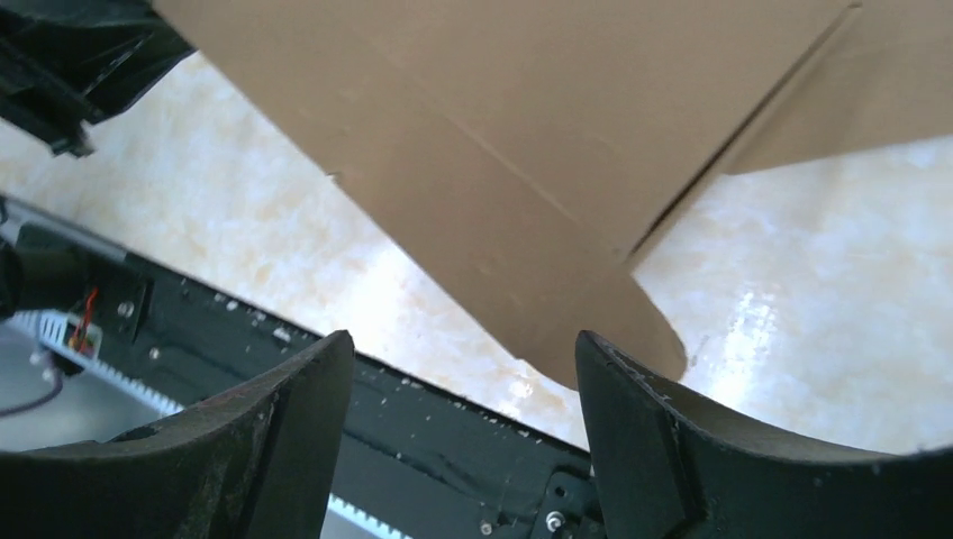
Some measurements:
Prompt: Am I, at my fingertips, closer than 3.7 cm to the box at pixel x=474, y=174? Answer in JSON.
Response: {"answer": false}

